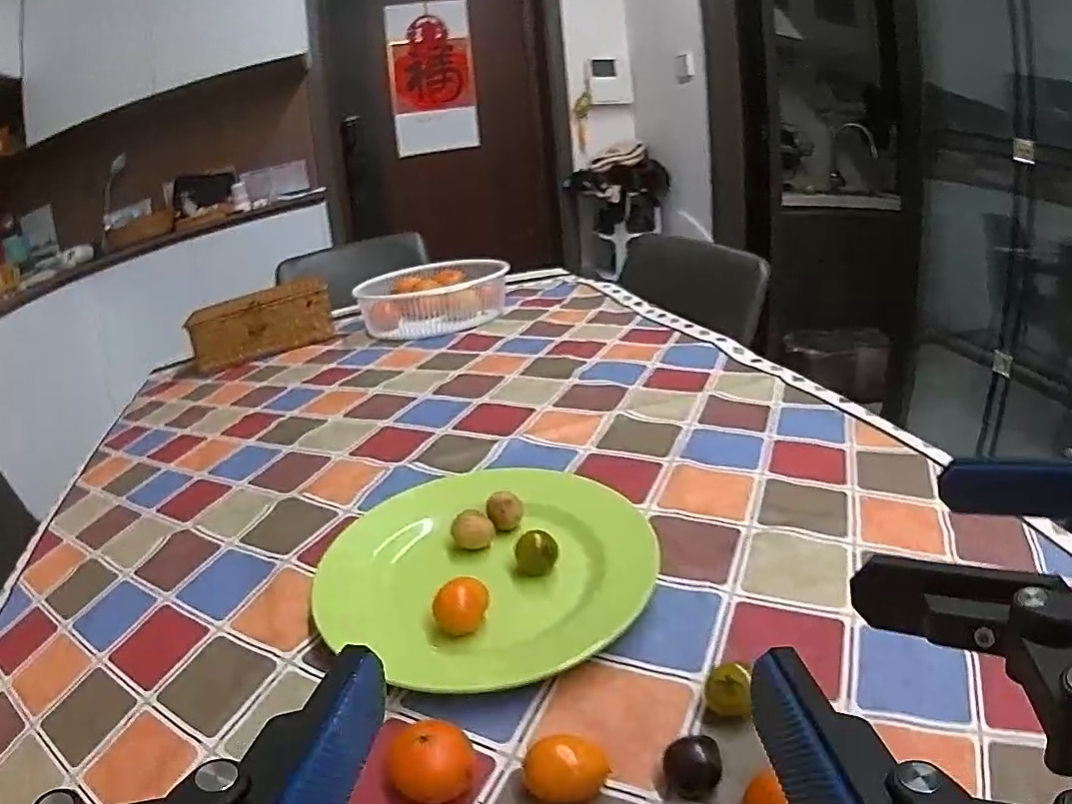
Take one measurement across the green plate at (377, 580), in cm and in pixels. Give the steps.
Real size ≈ 21.5 cm
Edge pixels: (312, 616), (657, 547)
Size in the image = sqrt((657 - 312)^2 + (616 - 547)^2) = 352 px
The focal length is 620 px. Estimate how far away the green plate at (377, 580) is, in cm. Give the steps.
Distance from the camera = focal length * real size / size in the image = 620 * 21.5 / 352 = 37.9 cm
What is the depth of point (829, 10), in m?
1.842
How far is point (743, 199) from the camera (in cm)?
184.4
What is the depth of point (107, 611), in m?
0.380
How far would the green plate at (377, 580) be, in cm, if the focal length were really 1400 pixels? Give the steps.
Distance from the camera = focal length * real size / size in the image = 1400 * 21.5 / 352 = 85.5 cm
